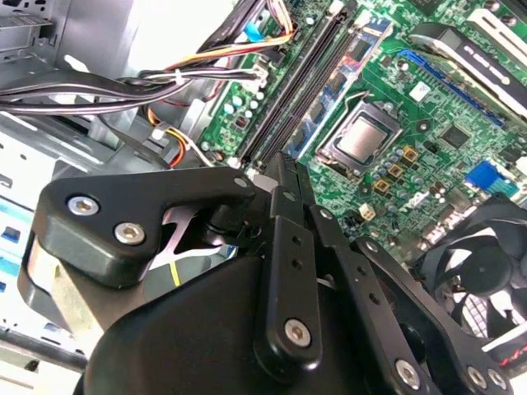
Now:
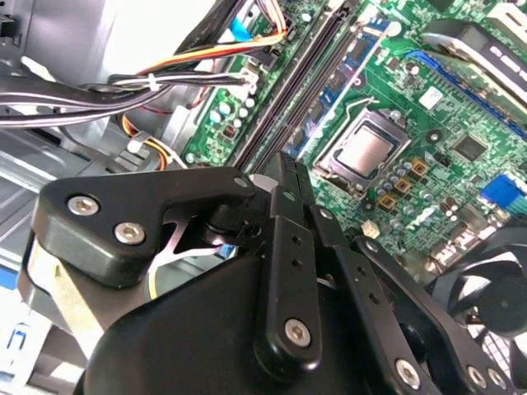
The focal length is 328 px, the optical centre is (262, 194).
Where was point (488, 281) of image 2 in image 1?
[470, 253]
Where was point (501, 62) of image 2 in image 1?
[474, 59]
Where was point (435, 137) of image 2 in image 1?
[424, 126]
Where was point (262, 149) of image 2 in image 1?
[269, 138]
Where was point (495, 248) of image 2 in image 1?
[476, 224]
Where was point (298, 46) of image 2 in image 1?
[303, 45]
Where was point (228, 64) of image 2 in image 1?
[241, 61]
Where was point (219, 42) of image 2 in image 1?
[235, 42]
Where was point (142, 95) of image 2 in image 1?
[168, 87]
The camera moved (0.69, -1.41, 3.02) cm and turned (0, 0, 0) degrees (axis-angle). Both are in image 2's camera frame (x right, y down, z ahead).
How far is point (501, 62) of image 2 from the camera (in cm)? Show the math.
Same point in image 1: (474, 59)
Lens distortion: small
Without the rotation = (474, 59) rotated by (0, 0, 0) degrees = (474, 59)
Parallax in x = 474 − 501 = -27 px
Pixels from centre = 474 − 262 = 212 px
Depth = (focal length × move right − pixels from centre × move ahead) / parallax = (328 × 0.69 − 212 × 3.02) / (-27) = (226.32 − 640.24) / (-27) = -413.92 / (-27) = 15.3 cm
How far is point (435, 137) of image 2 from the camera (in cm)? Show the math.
Same point in image 1: (424, 126)
Lens distortion: small
Without the rotation = (424, 126) rotated by (0, 0, 0) degrees = (424, 126)
Parallax in x = 424 − 435 = -11 px
Pixels from centre = 424 − 262 = 162 px
Depth = (focal length × move right − pixels from centre × move ahead) / parallax = (328 × 0.69 − 162 × 3.02) / (-11) = (226.32 − 489.24) / (-11) = -262.92 / (-11) = 23.9 cm
